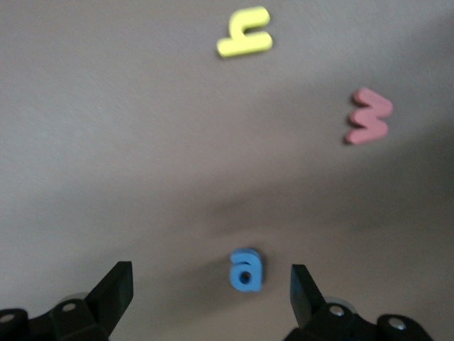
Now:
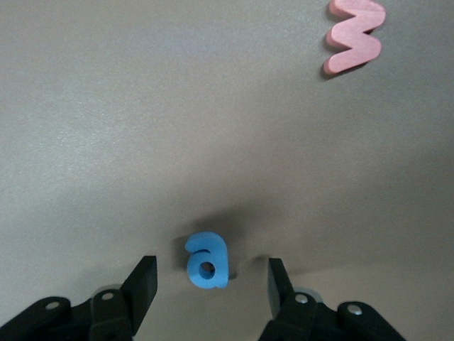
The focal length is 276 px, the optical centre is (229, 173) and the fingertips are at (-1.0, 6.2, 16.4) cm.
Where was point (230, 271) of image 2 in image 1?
[263, 277]
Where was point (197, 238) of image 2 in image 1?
[240, 253]
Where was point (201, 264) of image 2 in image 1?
[242, 273]
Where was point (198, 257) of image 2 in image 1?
[240, 267]
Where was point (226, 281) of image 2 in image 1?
[260, 286]
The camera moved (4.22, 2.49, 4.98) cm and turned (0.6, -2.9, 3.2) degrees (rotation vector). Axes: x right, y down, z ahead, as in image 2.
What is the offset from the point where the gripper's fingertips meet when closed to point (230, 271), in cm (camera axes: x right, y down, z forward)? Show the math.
In image 1: (263, 277)
Lens distortion: small
With the camera's turn undone = (263, 277) rotated by (-0.6, 2.9, -3.2) degrees = (283, 279)
Parallax in x = 283 - 230 = 53 px
Pixels from centre = 283 - 229 = 54 px
Depth = (focal length * move right - pixels from centre * move ahead) / parallax = (276 * 4.22 - 54 * 4.98) / 53 = (1164.72 - 268.92) / 53 = 895.8 / 53 = 16.9 cm
Right of the camera = (x - centre x) * depth / focal length = (230 - 229) * 16.9 / 276 = 0.1 cm
Down from the camera = (y - centre y) * depth / focal length = (271 - 173) * 16.9 / 276 = 6.0 cm
Offset = (right, down, depth) - fingertips = (0.1, 6.0, 16.9) - (-1.0, 6.2, 16.4) = (1.1, -0.2, 0.5) cm
Would closing now pinch that exact spot? yes
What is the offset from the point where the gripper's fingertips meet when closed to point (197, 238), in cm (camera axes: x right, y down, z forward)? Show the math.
In image 1: (240, 253)
Lens distortion: small
With the camera's turn undone = (240, 253) rotated by (-0.6, 2.9, -3.2) degrees = (259, 255)
Parallax in x = 259 - 197 = 62 px
Pixels from centre = 259 - 229 = 30 px
Depth = (focal length * move right - pixels from centre * move ahead) / parallax = (276 * 4.22 - 30 * 4.98) / 62 = (1164.72 - 149.4) / 62 = 1015.32 / 62 = 16.4 cm
Right of the camera = (x - centre x) * depth / focal length = (197 - 229) * 16.4 / 276 = -1.9 cm
Down from the camera = (y - centre y) * depth / focal length = (238 - 173) * 16.4 / 276 = 3.9 cm
Offset = (right, down, depth) - fingertips = (-1.9, 3.9, 16.4) - (-1.0, 6.2, 16.4) = (-0.9, -2.3, 0.0) cm
Would closing now pinch that exact spot? no
